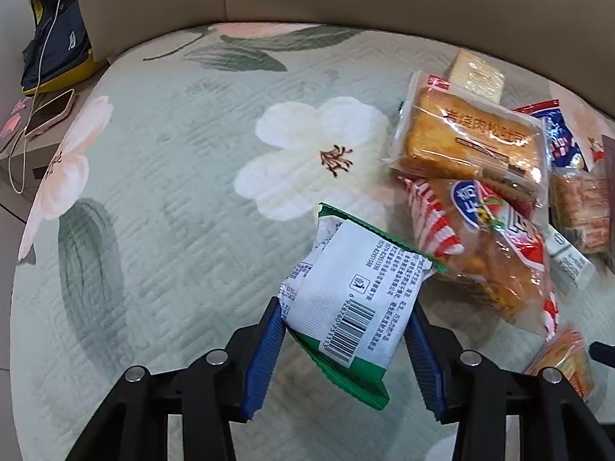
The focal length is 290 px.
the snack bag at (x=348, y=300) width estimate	0.05 m.
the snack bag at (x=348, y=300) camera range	0.11 m.
